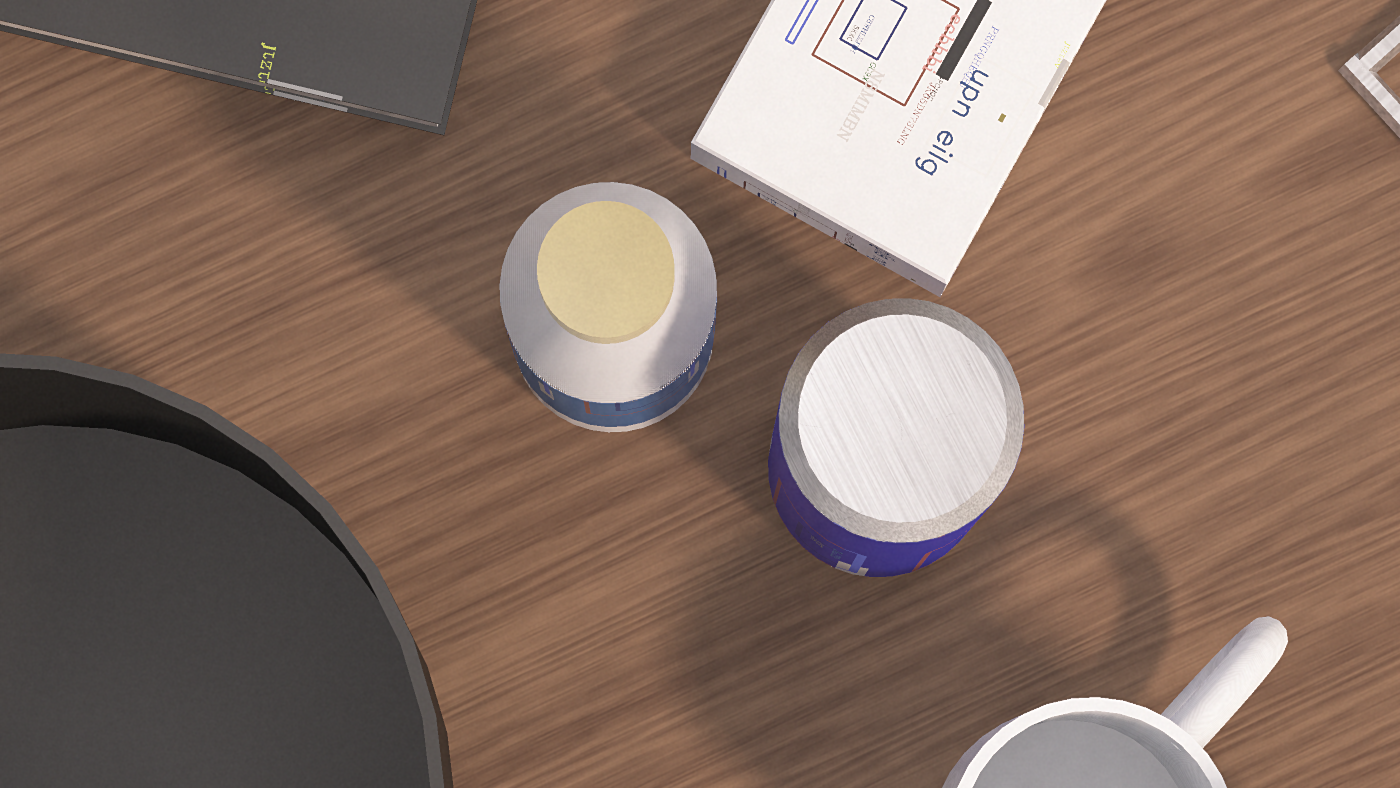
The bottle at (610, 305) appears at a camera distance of 1061 mm.
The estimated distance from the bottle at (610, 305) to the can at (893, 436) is 68 mm.
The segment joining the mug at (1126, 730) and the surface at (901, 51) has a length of 170 mm.
